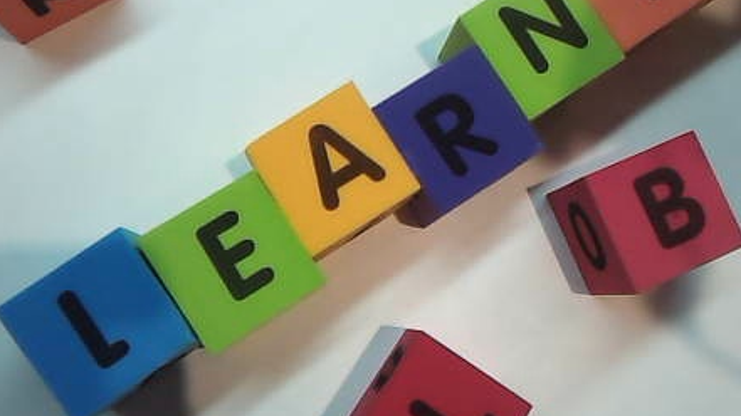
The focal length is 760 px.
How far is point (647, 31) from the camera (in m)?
0.312
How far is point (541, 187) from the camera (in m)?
0.349
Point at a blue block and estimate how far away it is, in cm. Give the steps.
Location: (96, 326)
Edge pixels: (61, 267), (138, 383)
Apparent size = √((138 − 61)² + (383 − 267)²) = 139 px
True size ≈ 5.0 cm
Depth = focal length × true size ÷ apparent size = 760 × 5.0 ÷ 139 = 27.3 cm
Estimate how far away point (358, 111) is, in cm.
29.2
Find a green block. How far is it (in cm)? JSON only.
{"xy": [540, 32], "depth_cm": 30.6}
